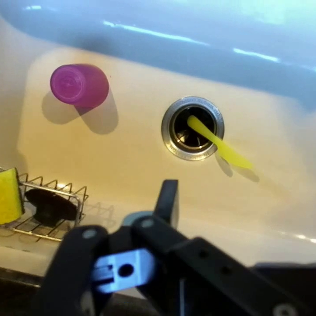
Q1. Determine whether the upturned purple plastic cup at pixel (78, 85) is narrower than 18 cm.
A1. yep

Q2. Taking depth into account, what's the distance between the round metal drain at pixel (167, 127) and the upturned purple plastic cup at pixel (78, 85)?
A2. 166 mm

